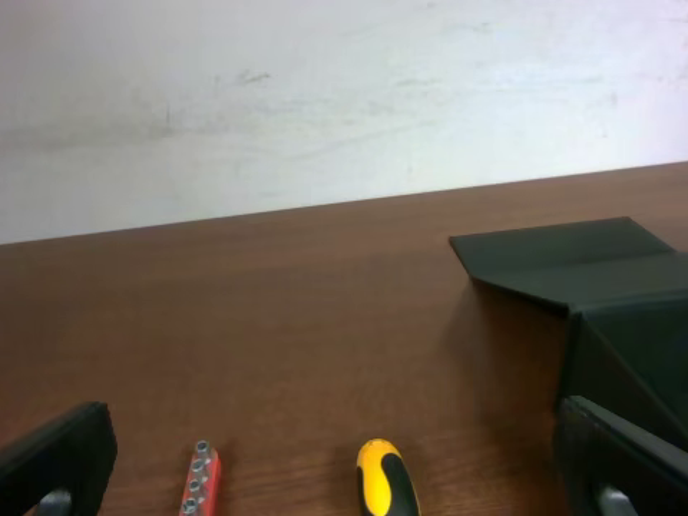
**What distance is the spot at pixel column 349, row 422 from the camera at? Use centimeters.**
Roughly 31.3 cm.

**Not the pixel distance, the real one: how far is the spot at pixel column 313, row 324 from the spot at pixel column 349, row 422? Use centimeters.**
Estimated: 11.5 cm.

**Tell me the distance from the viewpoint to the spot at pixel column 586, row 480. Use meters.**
It's roughly 0.085 m from the lens.

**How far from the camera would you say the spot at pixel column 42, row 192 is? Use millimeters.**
Roughly 596 mm from the viewpoint.

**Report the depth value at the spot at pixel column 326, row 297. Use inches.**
That's 17.6 in.

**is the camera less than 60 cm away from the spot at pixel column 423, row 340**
yes

